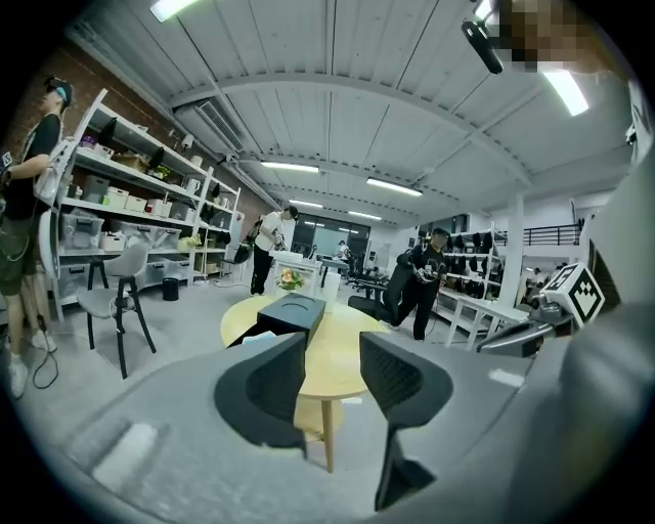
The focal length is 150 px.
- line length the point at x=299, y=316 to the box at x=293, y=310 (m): 0.04
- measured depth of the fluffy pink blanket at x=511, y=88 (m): no fluffy pink blanket in view
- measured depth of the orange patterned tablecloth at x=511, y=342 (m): not in view
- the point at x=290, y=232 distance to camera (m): 4.85
